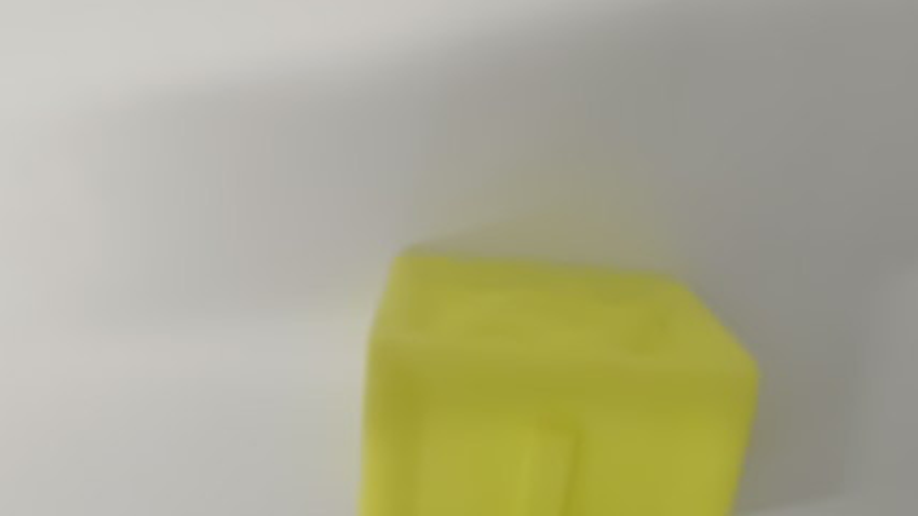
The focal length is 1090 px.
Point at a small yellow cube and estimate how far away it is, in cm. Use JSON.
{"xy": [558, 413], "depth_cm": 15.3}
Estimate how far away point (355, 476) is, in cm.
21.3
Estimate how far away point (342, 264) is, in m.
0.201
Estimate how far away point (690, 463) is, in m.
0.154
